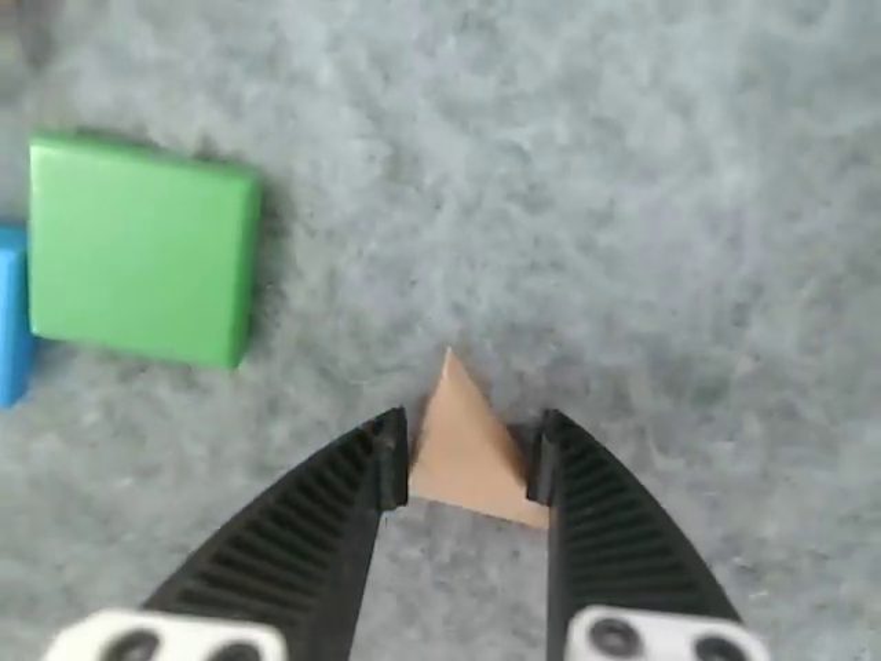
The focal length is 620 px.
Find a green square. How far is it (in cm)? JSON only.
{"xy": [142, 260], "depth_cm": 10.8}
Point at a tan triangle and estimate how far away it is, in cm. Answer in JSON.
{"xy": [470, 467], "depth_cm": 12.6}
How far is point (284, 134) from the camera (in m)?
0.104
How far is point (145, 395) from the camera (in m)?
0.126
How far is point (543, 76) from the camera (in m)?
0.100
